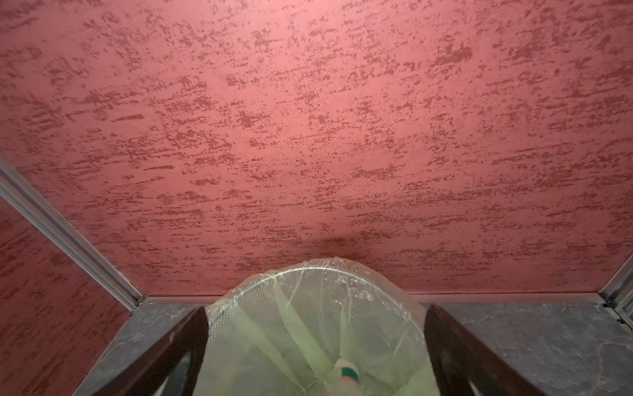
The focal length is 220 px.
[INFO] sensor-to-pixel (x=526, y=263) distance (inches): 17.3
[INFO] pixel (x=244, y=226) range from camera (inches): 18.4
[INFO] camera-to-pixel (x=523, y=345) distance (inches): 16.0
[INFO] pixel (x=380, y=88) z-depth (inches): 11.4
